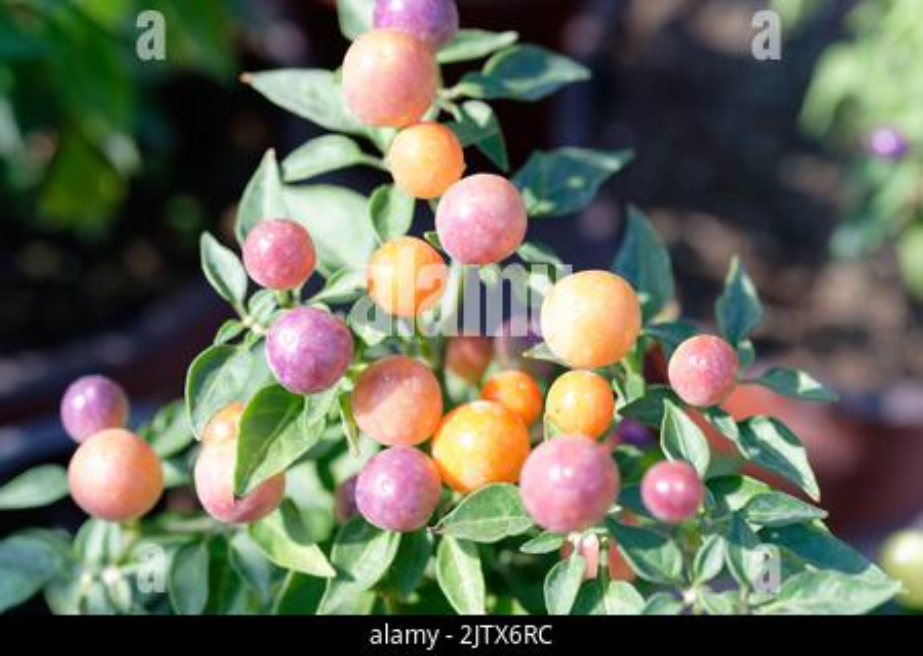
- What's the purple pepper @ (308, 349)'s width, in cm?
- 1.3cm
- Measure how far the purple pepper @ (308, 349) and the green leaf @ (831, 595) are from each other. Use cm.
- 8.8cm
